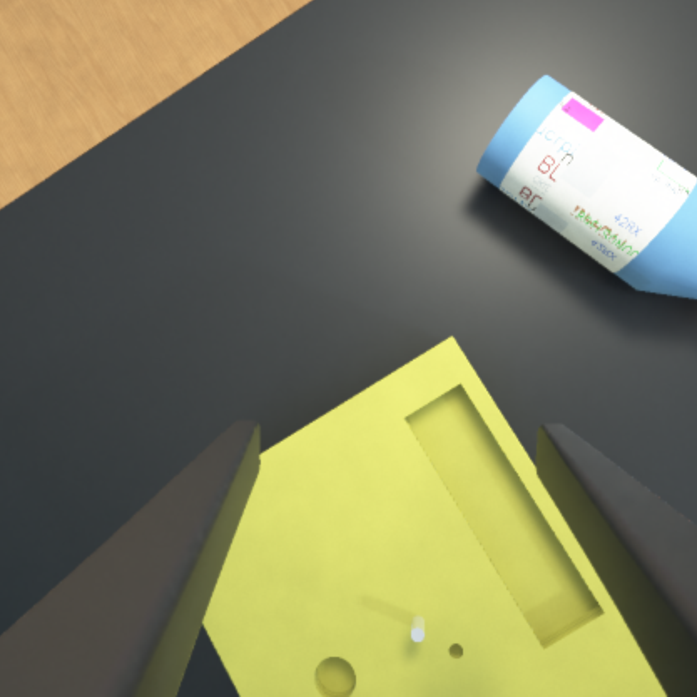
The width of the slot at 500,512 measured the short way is 0.029 meters.
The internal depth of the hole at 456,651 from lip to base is 0.003 meters.
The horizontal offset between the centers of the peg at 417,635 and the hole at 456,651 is 0.019 meters.
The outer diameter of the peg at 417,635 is 0.005 meters.
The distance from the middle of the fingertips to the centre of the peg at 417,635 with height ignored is 0.083 meters.
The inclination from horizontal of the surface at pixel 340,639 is 0 degrees.
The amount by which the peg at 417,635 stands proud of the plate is 0.012 meters.
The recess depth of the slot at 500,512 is 0.008 meters.
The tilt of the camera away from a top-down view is 8 degrees.
